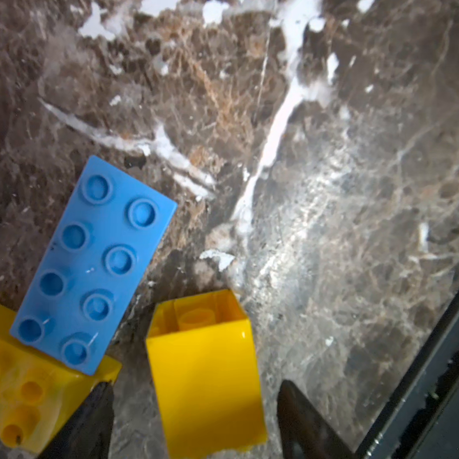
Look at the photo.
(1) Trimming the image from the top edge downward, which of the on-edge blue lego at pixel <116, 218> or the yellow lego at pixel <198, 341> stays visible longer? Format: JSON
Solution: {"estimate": "the yellow lego"}
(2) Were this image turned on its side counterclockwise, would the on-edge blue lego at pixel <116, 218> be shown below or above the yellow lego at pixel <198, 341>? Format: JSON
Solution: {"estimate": "below"}
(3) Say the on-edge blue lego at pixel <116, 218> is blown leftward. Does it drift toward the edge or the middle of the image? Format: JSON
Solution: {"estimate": "the edge"}
